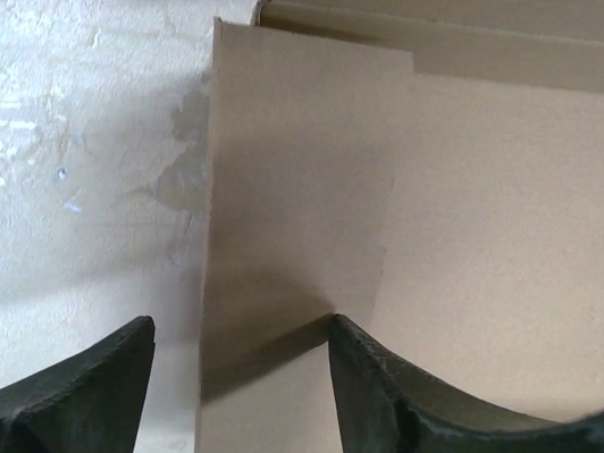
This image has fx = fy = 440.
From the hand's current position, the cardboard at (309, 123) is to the right.
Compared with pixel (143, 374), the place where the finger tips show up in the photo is higher.
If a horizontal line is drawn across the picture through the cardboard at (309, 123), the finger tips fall below it.
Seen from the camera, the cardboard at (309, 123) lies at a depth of 5.3 inches.
